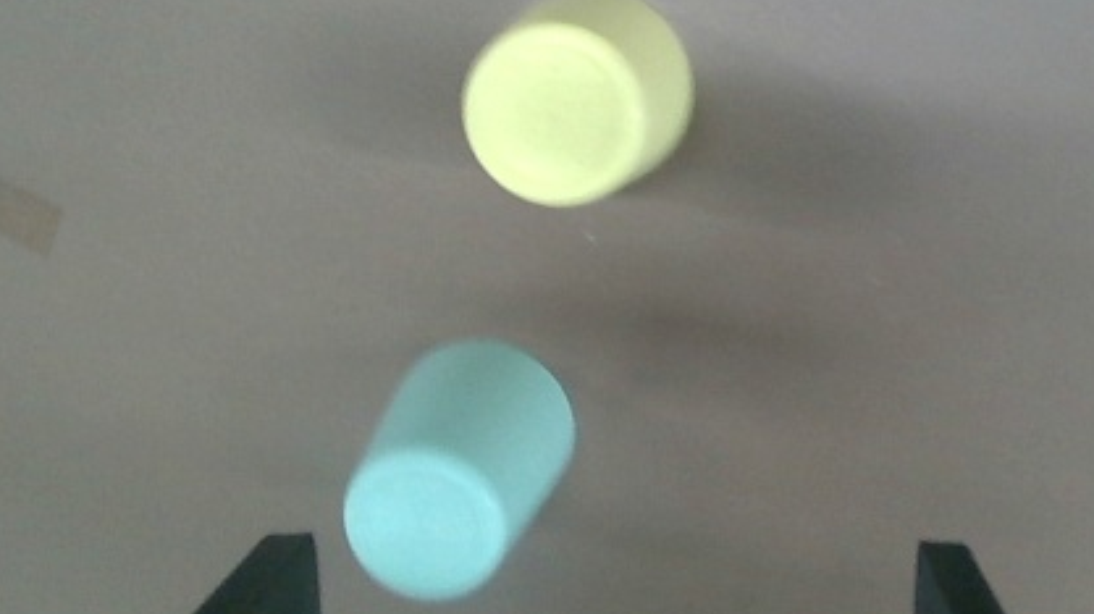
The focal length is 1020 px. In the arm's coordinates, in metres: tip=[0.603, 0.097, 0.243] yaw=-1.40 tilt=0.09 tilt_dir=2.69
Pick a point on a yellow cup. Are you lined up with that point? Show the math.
Yellow cup: pixel (578, 93)
Going straight down, the gripper lands at: (693, 231)
Error right in the picture ≈ -0.030 m
Error up in the picture ≈ 0.062 m
Picture right, in the arm's axes = (cos(yaw), sin(yaw)) = (cos(-1.40), sin(-1.40)) = (0.170, -0.985)
Picture up, in the arm's axes = (-sin(yaw), cos(yaw)) = (0.985, 0.170)
Move = error right * picture right + error up * picture up = -0.030 * (0.170, -0.985) + 0.062 * (0.985, 0.170) = (0.056, 0.040) m
Goal = tip + move = (0.603, 0.097) + (0.056, 0.040) = (0.659, 0.137) m
Distance to move = sqrt(0.056^2 + 0.040^2) = 0.069 m
Lined up (within 0.02 m)? 0.069 >= 0.02, so no
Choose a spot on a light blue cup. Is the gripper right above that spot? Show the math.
Light blue cup: pixel (473, 439)
Going straight down, the gripper lands at: (693, 231)
Error right in the picture ≈ -0.073 m
Error up in the picture ≈ -0.059 m
Picture right, in the arm's axes = (cos(yaw), sin(yaw)) = (cos(-1.40), sin(-1.40)) = (0.170, -0.985)
Picture up, in the arm's axes = (-sin(yaw), cos(yaw)) = (0.985, 0.170)
Move = error right * picture right + error up * picture up = -0.073 * (0.170, -0.985) + (-0.059) * (0.985, 0.170) = (-0.071, 0.062) m
Goal = tip + move = (0.603, 0.097) + (-0.071, 0.062) = (0.532, 0.159) m
Distance to move = sqrt((-0.071)^2 + 0.062^2) = 0.094 m
Lined up (within 0.02 m)? 0.094 >= 0.02, so no
